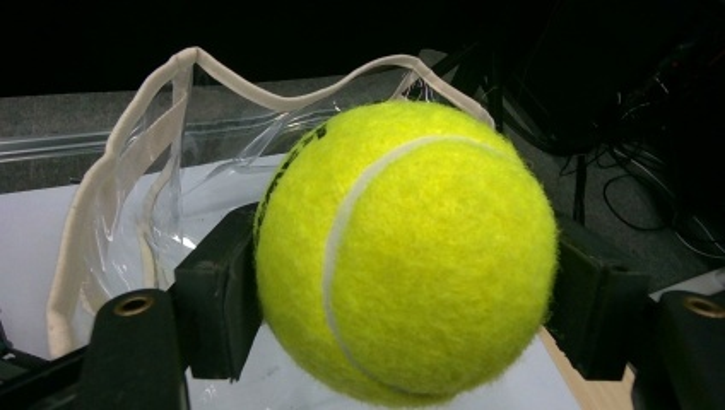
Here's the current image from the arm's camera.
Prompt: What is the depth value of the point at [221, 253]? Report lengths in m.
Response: 0.072

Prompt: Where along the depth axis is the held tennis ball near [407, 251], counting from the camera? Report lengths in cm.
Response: 6.0

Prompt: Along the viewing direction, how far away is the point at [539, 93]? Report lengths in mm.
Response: 1490

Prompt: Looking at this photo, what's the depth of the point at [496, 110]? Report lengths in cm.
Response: 141.5

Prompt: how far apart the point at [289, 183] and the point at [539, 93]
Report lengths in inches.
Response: 65.2

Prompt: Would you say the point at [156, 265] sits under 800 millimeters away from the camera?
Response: yes

